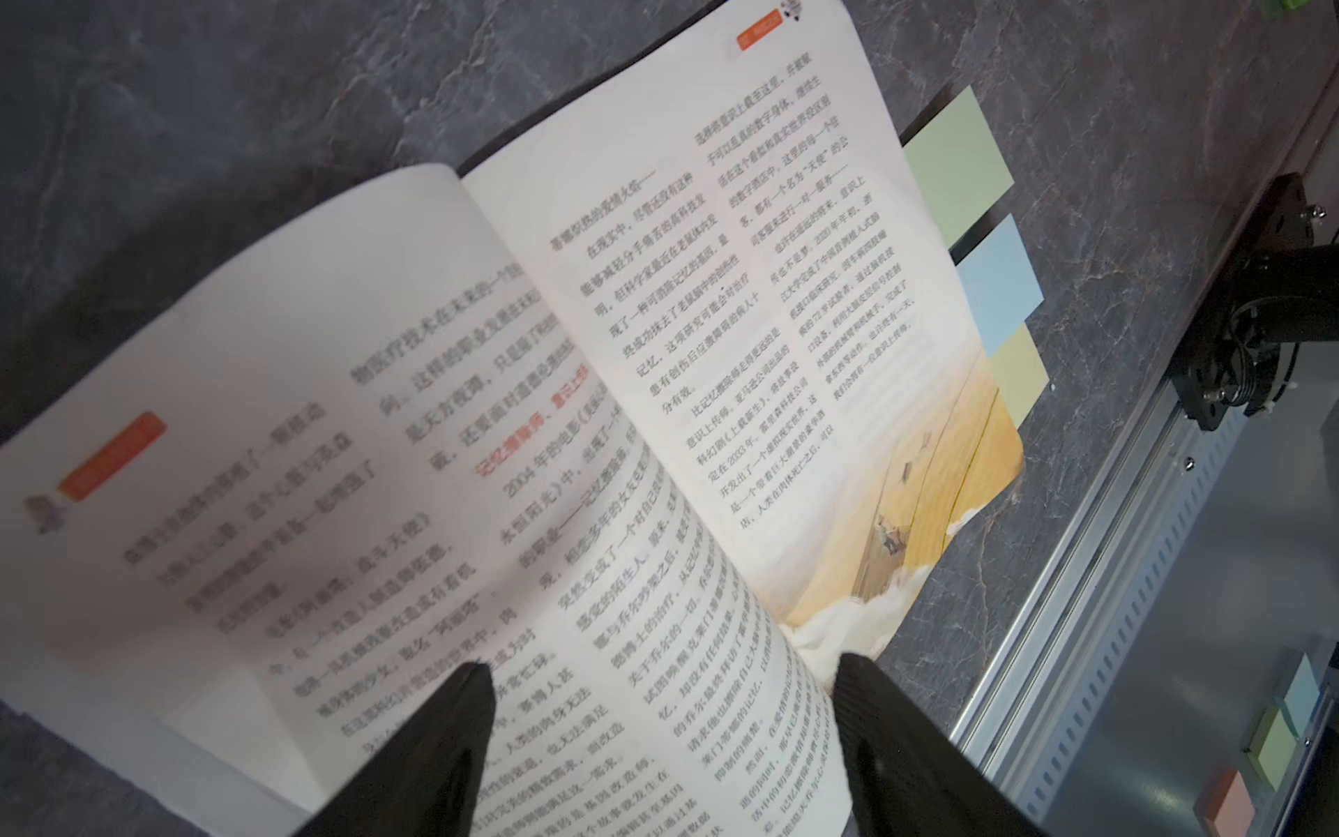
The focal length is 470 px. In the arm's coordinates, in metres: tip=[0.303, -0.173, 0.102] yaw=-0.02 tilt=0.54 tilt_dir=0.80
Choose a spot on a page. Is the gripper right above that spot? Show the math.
Page: at (708, 213)
Where the gripper would land: (604, 580)
Gap right in the image ≈ 0.052 m
Gap up in the image ≈ 0.115 m
Image right, in the arm's axes = (cos(yaw), sin(yaw)) = (cos(-0.02), sin(-0.02)) = (1.000, -0.020)
Image up, in the arm's axes = (-sin(yaw), cos(yaw)) = (0.020, 1.000)
Move = gap right × image right + gap up × image up = 0.052 × (1.000, -0.020) + 0.115 × (0.020, 1.000) = (0.054, 0.114) m
New position = tip + move = (0.303, -0.173) + (0.054, 0.114) = (0.357, -0.059) m
Distance to move = √(0.054² + 0.114²) = 0.126 m
Lined up (within 0.02 m)? 0.126 ≥ 0.02, so no
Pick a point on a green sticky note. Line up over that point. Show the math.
Green sticky note: at (959, 169)
Where the gripper would land: (604, 580)
Gap right in the image ≈ 0.187 m
Gap up in the image ≈ 0.149 m
Image right, in the arm's axes = (cos(yaw), sin(yaw)) = (cos(-0.02), sin(-0.02)) = (1.000, -0.020)
Image up, in the arm's axes = (-sin(yaw), cos(yaw)) = (0.020, 1.000)
Move = gap right × image right + gap up × image up = 0.187 × (1.000, -0.020) + 0.149 × (0.020, 1.000) = (0.190, 0.145) m
New position = tip + move = (0.303, -0.173) + (0.190, 0.145) = (0.493, -0.028) m
Distance to move = √(0.190² + 0.145²) = 0.239 m
Lined up before the move (within 0.02 m)? 0.239 ≥ 0.02, so no
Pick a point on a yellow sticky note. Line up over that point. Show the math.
Yellow sticky note: at (1015, 364)
Where the gripper would land: (604, 580)
Gap right in the image ≈ 0.255 m
Gap up in the image ≈ 0.062 m
Image right, in the arm's axes = (cos(yaw), sin(yaw)) = (cos(-0.02), sin(-0.02)) = (1.000, -0.020)
Image up, in the arm's axes = (-sin(yaw), cos(yaw)) = (0.020, 1.000)
Move = gap right × image right + gap up × image up = 0.255 × (1.000, -0.020) + 0.062 × (0.020, 1.000) = (0.256, 0.057) m
New position = tip + move = (0.303, -0.173) + (0.256, 0.057) = (0.559, -0.116) m
Distance to move = √(0.256² + 0.057²) = 0.262 m
Lined up before the move (within 0.02 m)? 0.262 ≥ 0.02, so no
